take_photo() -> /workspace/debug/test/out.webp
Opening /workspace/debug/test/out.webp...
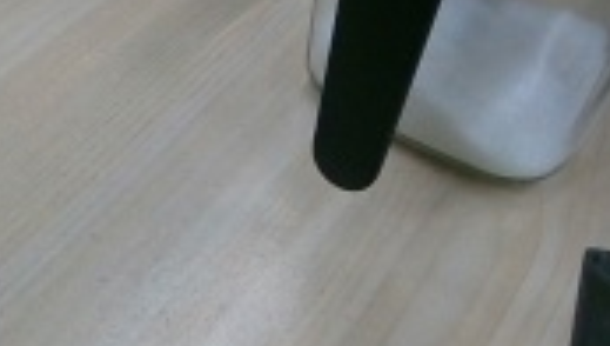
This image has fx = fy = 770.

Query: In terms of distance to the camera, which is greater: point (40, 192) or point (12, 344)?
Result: Point (40, 192)
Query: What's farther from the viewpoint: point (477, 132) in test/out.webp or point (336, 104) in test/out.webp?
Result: Point (477, 132) in test/out.webp
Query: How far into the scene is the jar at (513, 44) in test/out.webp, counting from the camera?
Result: 168 mm
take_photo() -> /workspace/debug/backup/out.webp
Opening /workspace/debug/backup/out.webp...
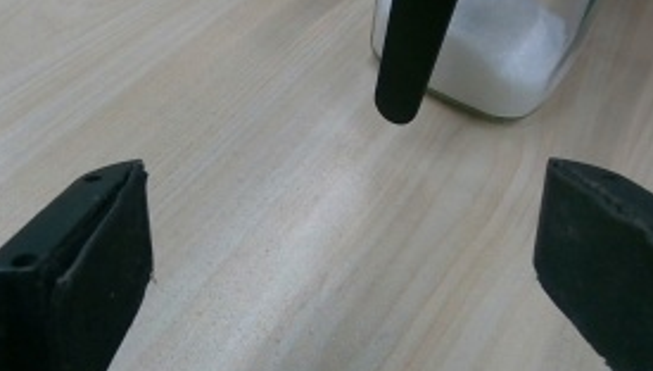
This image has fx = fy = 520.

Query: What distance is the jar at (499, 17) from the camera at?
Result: 164 mm
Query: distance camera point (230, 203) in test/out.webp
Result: 183 mm
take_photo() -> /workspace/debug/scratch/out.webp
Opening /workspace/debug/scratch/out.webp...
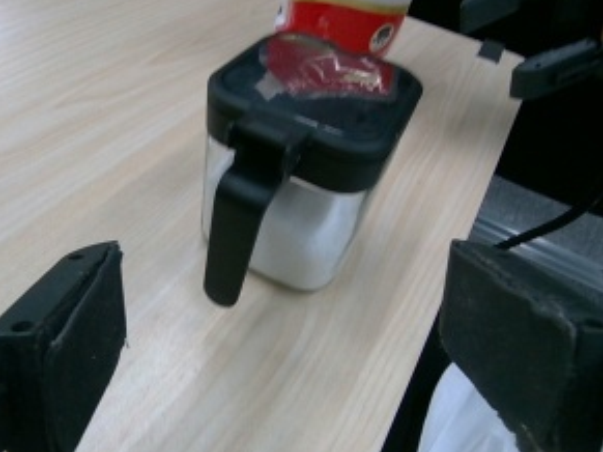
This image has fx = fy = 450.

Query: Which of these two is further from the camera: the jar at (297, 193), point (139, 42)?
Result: Point (139, 42)
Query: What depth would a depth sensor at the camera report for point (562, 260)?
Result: 1158 mm
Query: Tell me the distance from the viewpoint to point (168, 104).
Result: 301 mm
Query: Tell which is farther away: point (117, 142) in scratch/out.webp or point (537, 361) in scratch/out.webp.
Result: Point (117, 142) in scratch/out.webp
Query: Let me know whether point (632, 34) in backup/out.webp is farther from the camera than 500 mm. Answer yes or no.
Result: No
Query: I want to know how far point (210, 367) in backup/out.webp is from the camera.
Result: 143 mm
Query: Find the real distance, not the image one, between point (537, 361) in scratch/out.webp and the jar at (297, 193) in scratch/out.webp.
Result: 113 mm
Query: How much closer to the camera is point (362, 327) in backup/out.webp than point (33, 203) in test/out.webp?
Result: 25 mm
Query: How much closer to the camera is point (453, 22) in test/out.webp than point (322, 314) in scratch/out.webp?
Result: 45 mm
